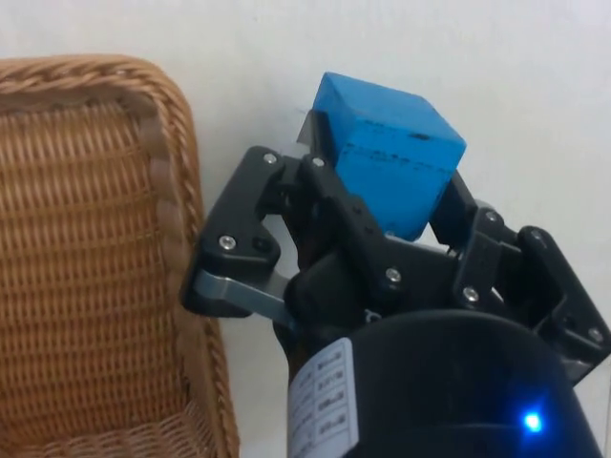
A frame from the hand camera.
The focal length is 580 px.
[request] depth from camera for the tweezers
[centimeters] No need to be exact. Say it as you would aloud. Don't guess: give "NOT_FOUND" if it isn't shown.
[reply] NOT_FOUND
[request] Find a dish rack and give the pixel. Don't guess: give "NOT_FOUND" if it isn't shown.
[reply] NOT_FOUND
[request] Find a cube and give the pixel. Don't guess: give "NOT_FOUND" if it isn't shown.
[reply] x=386, y=152
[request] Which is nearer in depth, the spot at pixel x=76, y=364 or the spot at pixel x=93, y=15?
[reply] The spot at pixel x=93, y=15.
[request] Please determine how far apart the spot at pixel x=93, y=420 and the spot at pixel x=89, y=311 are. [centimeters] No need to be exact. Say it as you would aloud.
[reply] Nine centimetres.
